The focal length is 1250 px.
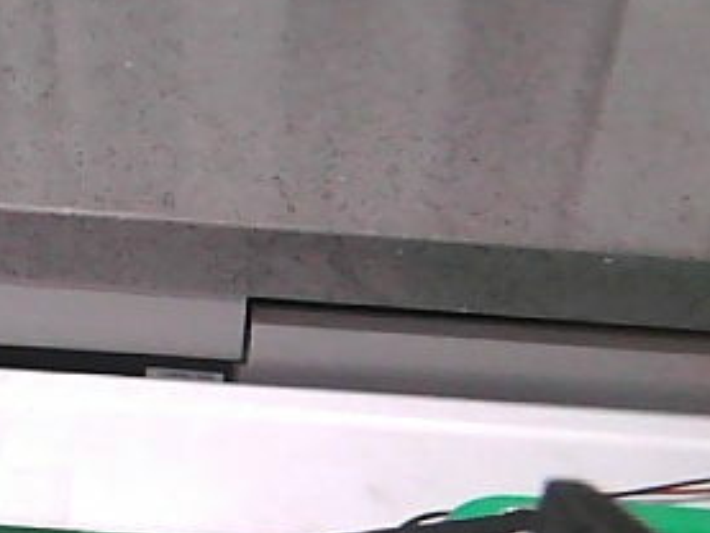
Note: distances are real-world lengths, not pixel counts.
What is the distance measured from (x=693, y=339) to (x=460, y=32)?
0.810ft

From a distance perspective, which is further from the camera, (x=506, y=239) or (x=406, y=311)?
(x=406, y=311)

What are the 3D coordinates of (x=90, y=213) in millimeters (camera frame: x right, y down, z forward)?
(-115, -23, 541)

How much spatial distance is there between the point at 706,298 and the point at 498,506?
0.491ft

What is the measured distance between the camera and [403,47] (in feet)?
2.395

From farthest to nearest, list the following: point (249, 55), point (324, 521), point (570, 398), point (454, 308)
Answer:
point (249, 55) → point (570, 398) → point (454, 308) → point (324, 521)

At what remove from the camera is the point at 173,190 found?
0.565 metres

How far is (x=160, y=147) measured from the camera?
59.8 centimetres

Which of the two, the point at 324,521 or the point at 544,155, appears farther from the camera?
the point at 544,155

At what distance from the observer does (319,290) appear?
56.7 centimetres

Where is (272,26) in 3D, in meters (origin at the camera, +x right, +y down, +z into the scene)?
(-0.048, -0.141, 0.736)

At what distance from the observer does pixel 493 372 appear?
611 mm

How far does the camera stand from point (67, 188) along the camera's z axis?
556mm

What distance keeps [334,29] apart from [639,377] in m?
0.272

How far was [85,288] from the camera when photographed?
1.893ft

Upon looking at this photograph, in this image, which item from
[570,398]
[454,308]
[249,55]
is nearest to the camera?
[454,308]

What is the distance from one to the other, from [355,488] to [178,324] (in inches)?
4.49

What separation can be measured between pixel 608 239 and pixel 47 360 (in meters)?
0.267

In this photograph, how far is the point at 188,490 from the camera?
539 millimetres

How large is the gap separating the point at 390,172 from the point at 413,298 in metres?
0.066

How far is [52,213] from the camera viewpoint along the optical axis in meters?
0.539

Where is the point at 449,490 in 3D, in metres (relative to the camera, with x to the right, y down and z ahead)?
(0.041, 0.098, 0.560)

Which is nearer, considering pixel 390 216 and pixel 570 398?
pixel 390 216
